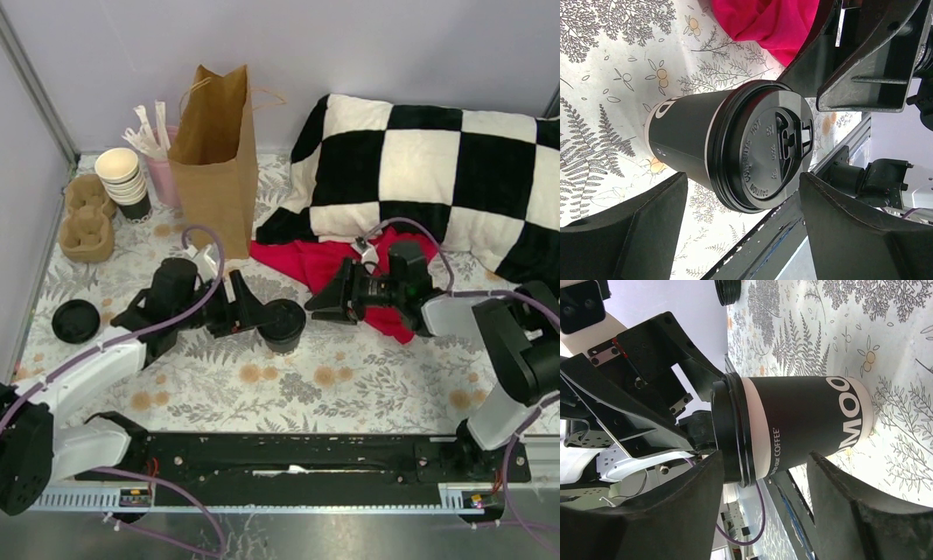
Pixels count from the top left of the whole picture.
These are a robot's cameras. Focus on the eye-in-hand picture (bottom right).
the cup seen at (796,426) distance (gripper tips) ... 3.2 centimeters
